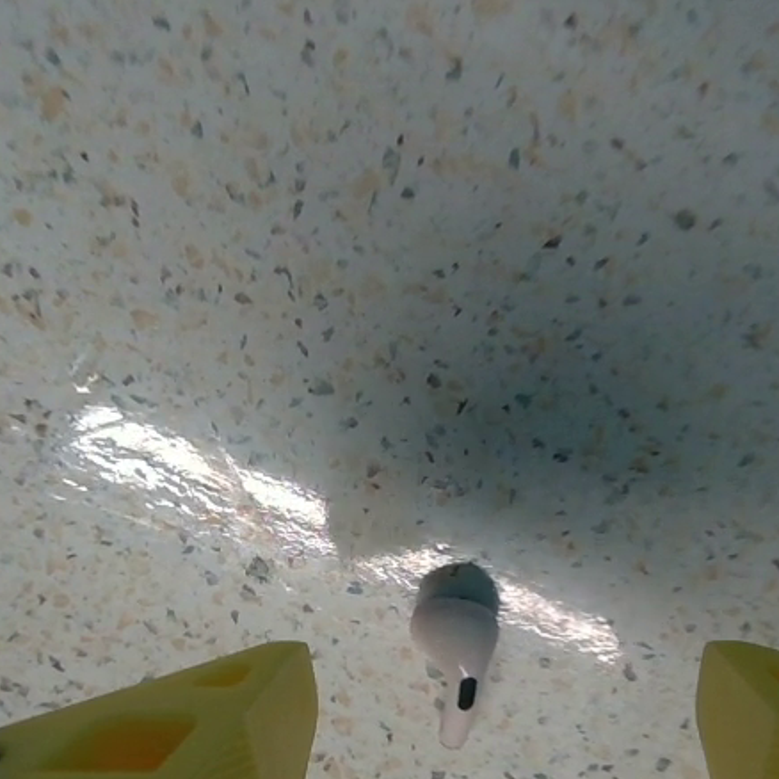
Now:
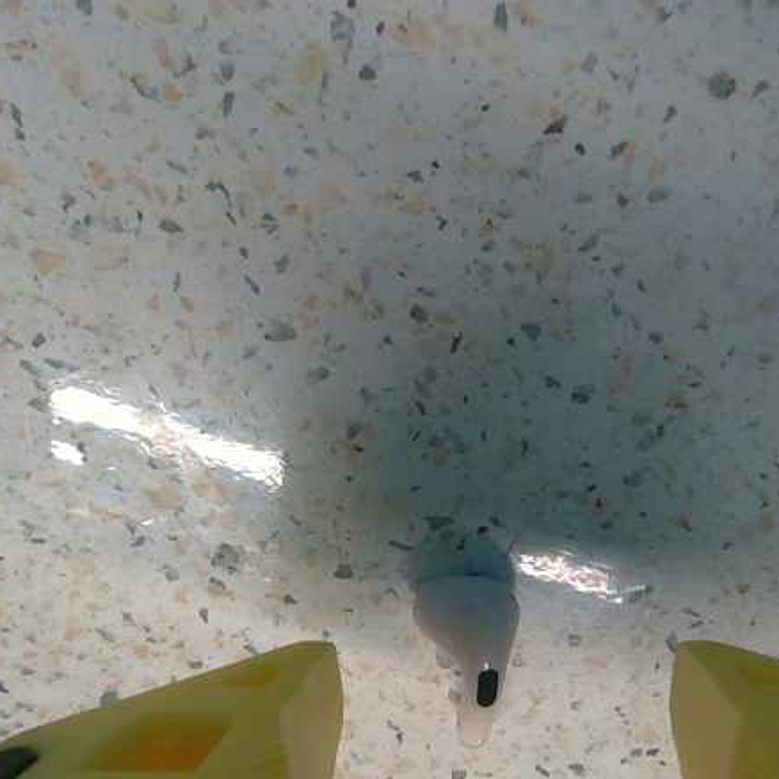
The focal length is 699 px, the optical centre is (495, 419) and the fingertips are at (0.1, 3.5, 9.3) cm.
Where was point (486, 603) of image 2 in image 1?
[471, 623]
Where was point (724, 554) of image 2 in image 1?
[674, 596]
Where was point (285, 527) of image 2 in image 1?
[310, 546]
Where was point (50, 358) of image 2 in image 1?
[135, 395]
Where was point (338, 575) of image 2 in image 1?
[350, 591]
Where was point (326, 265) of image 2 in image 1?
[363, 337]
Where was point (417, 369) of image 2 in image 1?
[428, 425]
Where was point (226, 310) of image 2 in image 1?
[280, 367]
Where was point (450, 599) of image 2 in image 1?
[441, 618]
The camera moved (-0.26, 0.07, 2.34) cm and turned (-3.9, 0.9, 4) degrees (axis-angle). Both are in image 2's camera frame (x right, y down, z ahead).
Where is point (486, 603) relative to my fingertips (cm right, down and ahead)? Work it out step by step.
In image 1: (471, 623)
Lens distortion: small
With the camera's turn undone = (471, 623) rotated by (3.9, -0.9, -4) degrees = (473, 574)
Shift in y = 574 - 603 = -29 px
Pixels from centre = 574 - 419 = 155 px
Depth = (focal length * move down - pixels from centre * move ahead) / shift = (699 * 0.07 - 155 * 2.34) / (-29) = (48.93 - 362.7) / (-29) = -313.77 / (-29) = 10.8 cm
Right of the camera = (x - centre x) * depth / focal length = (486 - 495) * 10.8 / 699 = -0.1 cm
Down from the camera = (y - centre y) * depth / focal length = (603 - 419) * 10.8 / 699 = 2.8 cm
From the fingertips = (right, down, depth) - fingertips = (-0.1, 2.8, 10.8) - (0.1, 3.5, 9.3) = (-0.2, -0.7, 1.5) cm
Would the fingertips close on that exact spot? no
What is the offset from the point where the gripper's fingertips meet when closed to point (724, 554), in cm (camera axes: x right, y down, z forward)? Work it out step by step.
In image 1: (674, 596)
Lens distortion: small
With the camera's turn undone = (674, 596) rotated by (3.9, -0.9, -4) degrees = (670, 533)
Shift in x = 670 - 724 = -54 px
Pixels from centre = 670 - 495 = 175 px
Depth = (focal length * move right - pixels from centre * move ahead) / shift = (699 * (-0.26) - 175 * 2.34) / (-54) = (-181.74 - 409.5) / (-54) = -591.24 / (-54) = 10.9 cm
Right of the camera = (x - centre x) * depth / focal length = (724 - 495) * 10.9 / 699 = 3.6 cm
Down from the camera = (y - centre y) * depth / focal length = (554 - 419) * 10.9 / 699 = 2.1 cm
From the fingertips = (right, down, depth) - fingertips = (3.6, 2.1, 10.9) - (0.1, 3.5, 9.3) = (3.5, -1.4, 1.6) cm
Would the fingertips close on that exact spot? no
